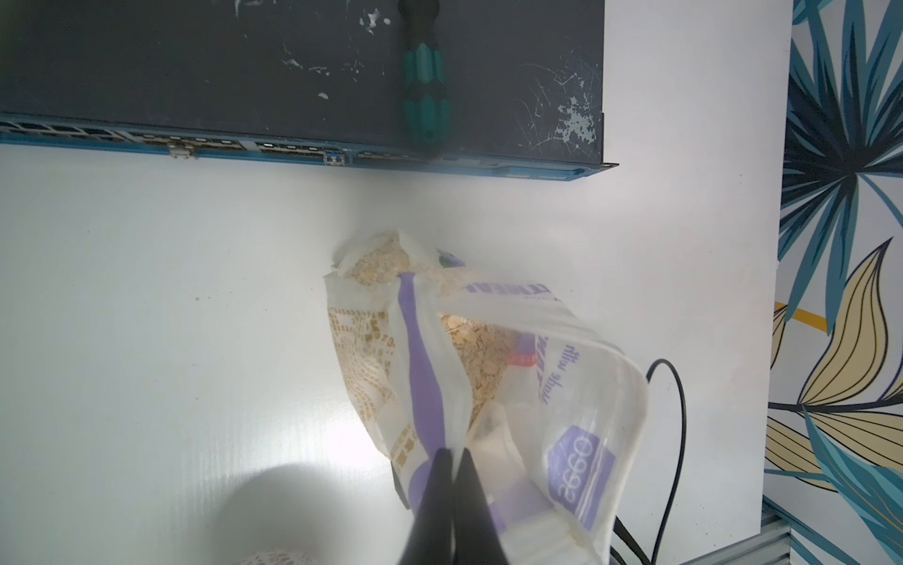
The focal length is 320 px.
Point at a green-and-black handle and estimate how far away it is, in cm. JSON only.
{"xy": [428, 108], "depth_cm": 20.3}
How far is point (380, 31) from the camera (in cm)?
21.8
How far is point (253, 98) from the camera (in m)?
0.200
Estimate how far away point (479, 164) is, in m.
0.268
